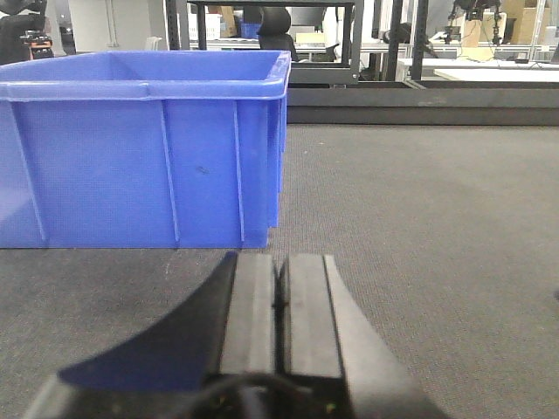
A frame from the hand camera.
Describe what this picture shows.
A robot gripper's jaws point over a grey-brown table with a blue bin on the left and a cluttered workspace in the background.

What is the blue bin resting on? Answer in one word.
Table

how far is it the blue bin at (149,148) to pixel (191,277)
Straight line: 12.1 cm.

Can you measure pixel (168,320) to pixel (118,120)?
Straight line: 32.0 cm.

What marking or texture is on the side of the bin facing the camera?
Vertical ridges

